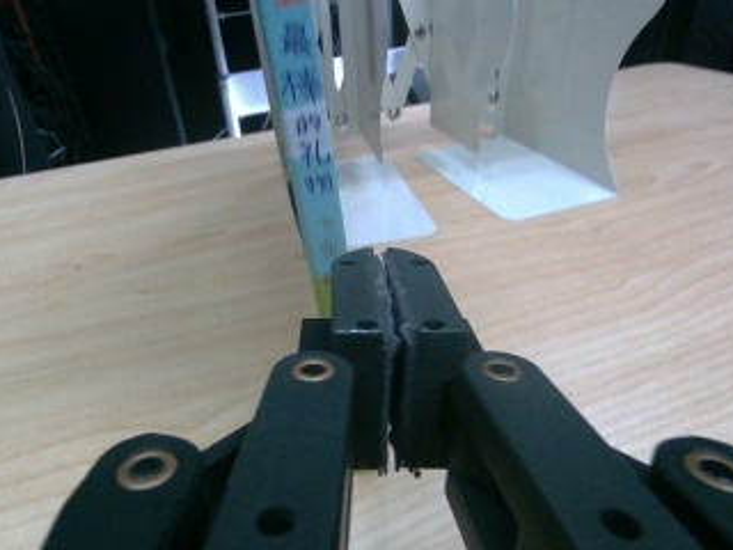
1. Distance of point (404, 374) from camera < 200 mm?
Yes.
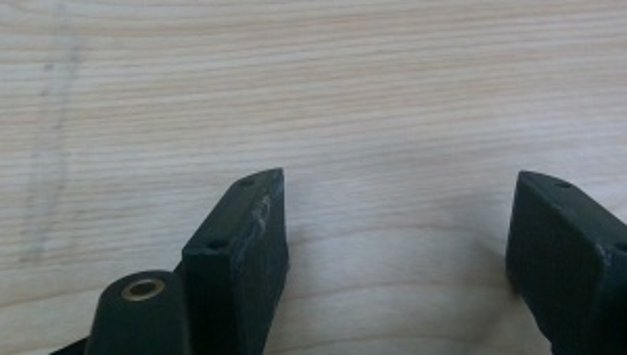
2. Distance of point (375, 188) from camera < 200 mm?
Yes.
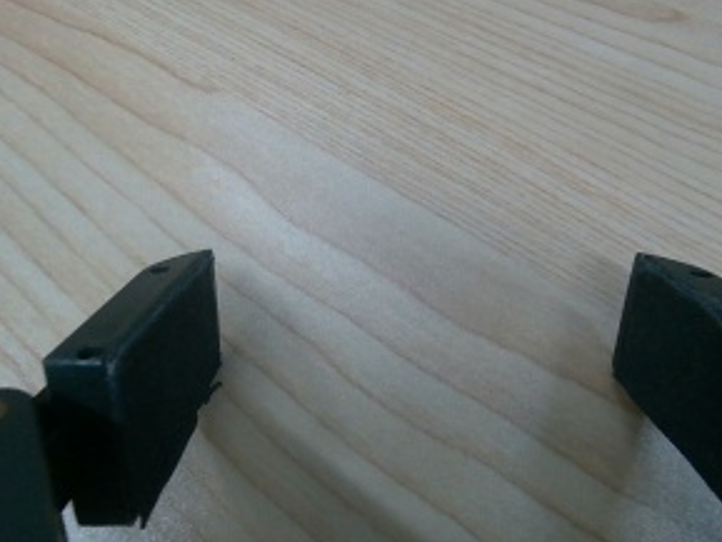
3. Distance of point (703, 433) from camera < 52 mm?
No.
